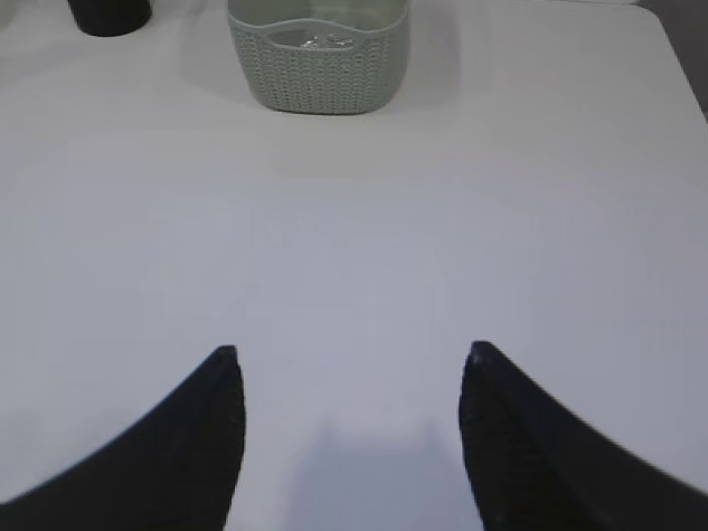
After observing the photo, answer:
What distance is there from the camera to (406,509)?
30.9cm

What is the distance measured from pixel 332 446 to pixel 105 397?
143mm

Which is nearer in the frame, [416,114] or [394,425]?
[394,425]

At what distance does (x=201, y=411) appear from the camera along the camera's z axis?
9.0 cm

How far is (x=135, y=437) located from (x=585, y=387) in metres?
0.324

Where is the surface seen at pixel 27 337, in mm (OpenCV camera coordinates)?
(-215, 47, 367)

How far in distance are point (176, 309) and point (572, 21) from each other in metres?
0.508

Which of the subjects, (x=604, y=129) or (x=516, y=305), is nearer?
(x=516, y=305)

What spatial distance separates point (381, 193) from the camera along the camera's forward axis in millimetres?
442

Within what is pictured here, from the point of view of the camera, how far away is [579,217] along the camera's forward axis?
428 millimetres

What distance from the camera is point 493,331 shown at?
37.1cm

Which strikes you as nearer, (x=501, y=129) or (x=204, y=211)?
(x=204, y=211)

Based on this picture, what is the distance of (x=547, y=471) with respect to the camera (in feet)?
0.246

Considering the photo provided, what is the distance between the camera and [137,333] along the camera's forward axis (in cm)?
36.8

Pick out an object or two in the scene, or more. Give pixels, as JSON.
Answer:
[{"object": "crinkled clear sheet", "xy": [315, 41]}]

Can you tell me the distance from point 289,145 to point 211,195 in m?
0.082

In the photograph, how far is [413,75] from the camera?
21.00 inches

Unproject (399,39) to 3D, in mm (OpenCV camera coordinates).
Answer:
(38, -185, 445)
